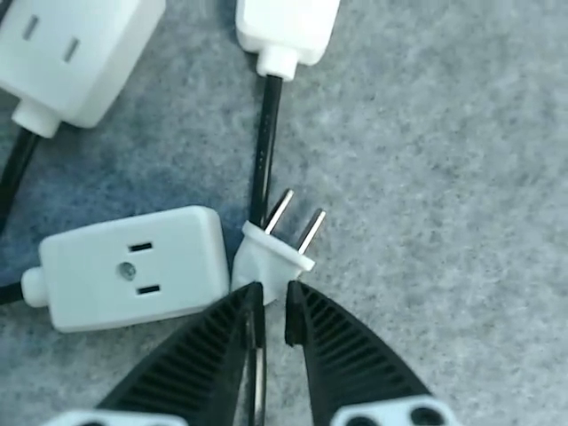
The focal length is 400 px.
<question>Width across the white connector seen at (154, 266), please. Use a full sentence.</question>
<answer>The real-world width of the white connector seen at (154, 266) is close to 36 mm.</answer>
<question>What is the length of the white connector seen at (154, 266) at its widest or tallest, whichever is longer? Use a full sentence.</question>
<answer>Lengthwise, the white connector seen at (154, 266) comes in at around 70 mm.</answer>
